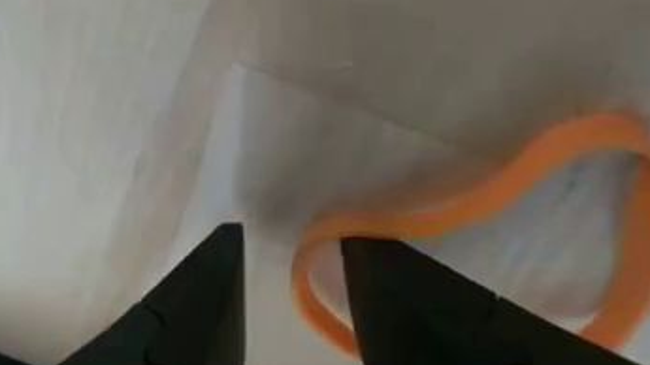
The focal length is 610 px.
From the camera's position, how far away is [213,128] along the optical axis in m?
0.088

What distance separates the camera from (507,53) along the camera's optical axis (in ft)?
0.253

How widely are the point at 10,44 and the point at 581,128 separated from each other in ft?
0.259

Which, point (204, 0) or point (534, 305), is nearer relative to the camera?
point (204, 0)

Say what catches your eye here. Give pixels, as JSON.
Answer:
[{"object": "orange rubber band", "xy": [530, 238]}]

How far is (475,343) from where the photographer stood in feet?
0.222

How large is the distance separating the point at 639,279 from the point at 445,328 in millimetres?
45

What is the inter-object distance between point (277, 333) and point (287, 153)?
0.144ft

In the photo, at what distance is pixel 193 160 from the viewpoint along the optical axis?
0.299 feet

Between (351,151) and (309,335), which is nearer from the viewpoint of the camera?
(351,151)

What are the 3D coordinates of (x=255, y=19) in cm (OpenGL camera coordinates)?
(-0.9, 2.1, -7.8)

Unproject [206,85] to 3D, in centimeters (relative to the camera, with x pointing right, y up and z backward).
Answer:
(-1.7, 1.4, -8.4)

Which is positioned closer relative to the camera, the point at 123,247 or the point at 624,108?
the point at 624,108

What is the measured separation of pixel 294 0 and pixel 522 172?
4.0 centimetres

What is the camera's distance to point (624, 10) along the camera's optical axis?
7.2cm

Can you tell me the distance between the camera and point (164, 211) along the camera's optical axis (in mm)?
99

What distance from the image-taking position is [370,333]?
0.097m

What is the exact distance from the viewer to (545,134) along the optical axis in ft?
0.279
